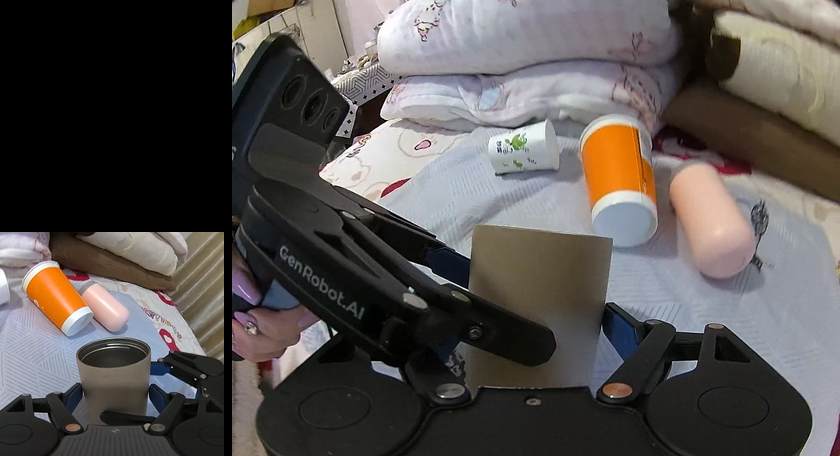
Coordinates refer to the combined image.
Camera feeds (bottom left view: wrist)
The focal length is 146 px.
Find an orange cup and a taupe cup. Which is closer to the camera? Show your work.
Orange cup: pixel (54, 296), depth ≈ 20.4 cm
Taupe cup: pixel (115, 376), depth ≈ 10.9 cm
Depths: 10.9 < 20.4
Closer to the camera: taupe cup
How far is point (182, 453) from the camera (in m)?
0.04
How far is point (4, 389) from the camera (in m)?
0.14
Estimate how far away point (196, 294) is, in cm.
91.8
